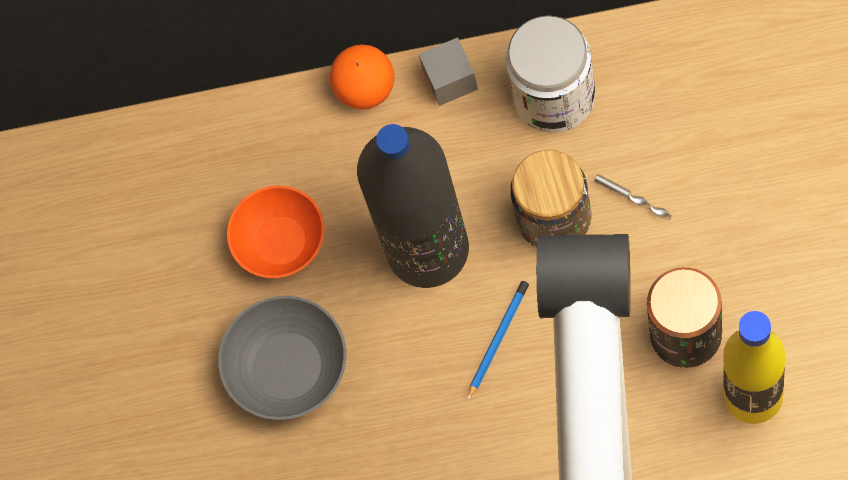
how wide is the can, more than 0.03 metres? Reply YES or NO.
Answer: YES
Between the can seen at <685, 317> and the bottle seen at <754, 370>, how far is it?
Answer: Best guess: 0.11 metres.
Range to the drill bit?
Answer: Around 2.83 metres.
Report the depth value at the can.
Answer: The depth is 2.67 metres.
